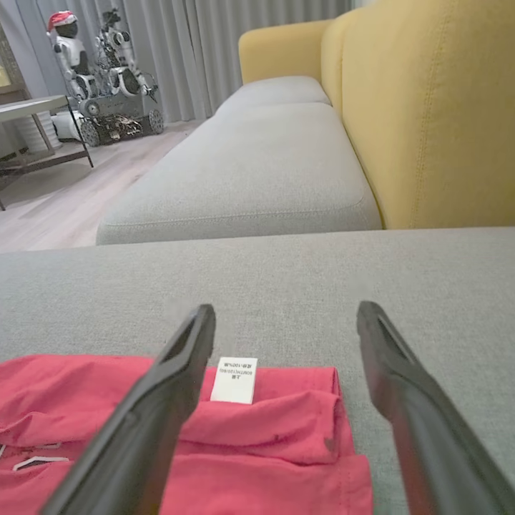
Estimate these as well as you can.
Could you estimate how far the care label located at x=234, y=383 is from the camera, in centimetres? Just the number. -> 22.6
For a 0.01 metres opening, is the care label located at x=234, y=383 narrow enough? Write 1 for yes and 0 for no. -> 0
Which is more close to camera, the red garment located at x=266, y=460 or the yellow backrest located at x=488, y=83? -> red garment
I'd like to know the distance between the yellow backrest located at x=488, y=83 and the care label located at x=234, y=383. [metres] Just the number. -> 0.493
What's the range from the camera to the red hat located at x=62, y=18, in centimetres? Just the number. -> 292.6
